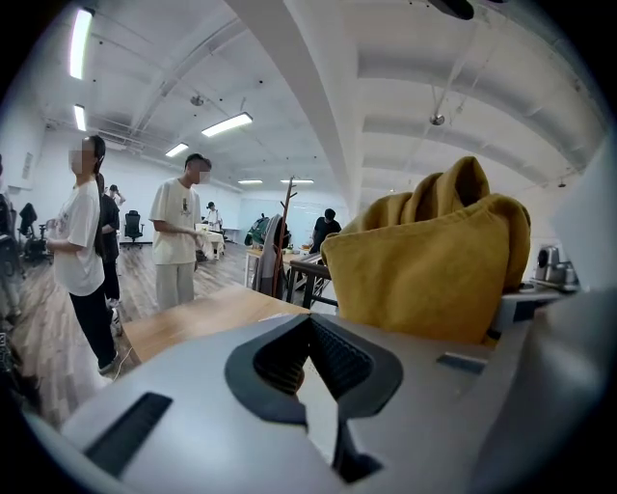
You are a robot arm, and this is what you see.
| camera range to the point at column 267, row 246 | 1.291 m |
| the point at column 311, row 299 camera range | 1.000 m |
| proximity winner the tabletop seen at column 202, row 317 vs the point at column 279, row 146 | The tabletop seen at column 202, row 317 |
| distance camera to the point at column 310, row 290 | 0.986 m |
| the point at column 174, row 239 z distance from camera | 0.878 m |
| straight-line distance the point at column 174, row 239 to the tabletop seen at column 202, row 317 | 0.706 m |
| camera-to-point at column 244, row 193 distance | 5.608 m |
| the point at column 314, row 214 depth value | 5.249 m |
